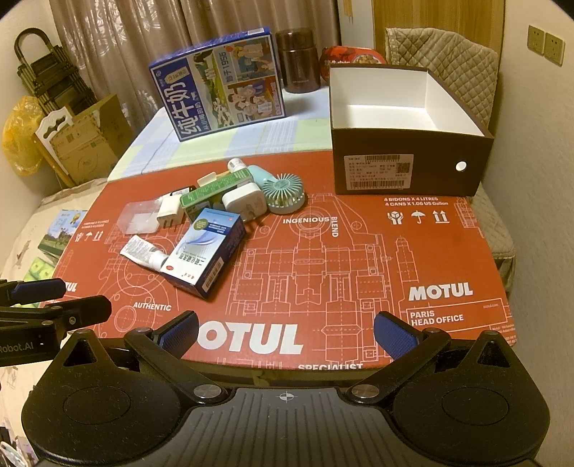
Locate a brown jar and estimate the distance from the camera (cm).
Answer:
(298, 61), 63.7 cm

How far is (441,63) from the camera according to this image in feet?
2.040

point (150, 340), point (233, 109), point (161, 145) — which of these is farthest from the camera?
point (161, 145)

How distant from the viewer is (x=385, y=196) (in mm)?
400

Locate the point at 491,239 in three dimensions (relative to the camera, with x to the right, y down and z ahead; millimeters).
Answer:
(630, 9, 659)

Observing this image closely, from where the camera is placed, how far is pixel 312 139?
533 millimetres

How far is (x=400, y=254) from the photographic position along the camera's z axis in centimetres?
32.8

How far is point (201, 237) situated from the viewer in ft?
1.131

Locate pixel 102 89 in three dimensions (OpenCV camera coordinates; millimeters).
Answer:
(-1387, -1122, 1473)

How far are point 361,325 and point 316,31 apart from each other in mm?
1682

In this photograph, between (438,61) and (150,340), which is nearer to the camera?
(150,340)

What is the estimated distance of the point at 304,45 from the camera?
1.987ft

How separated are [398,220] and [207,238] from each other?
266 mm

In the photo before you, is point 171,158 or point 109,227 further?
point 171,158

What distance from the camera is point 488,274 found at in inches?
11.09

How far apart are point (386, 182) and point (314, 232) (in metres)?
0.134

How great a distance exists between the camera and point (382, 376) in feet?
0.199

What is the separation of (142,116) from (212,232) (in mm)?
1883
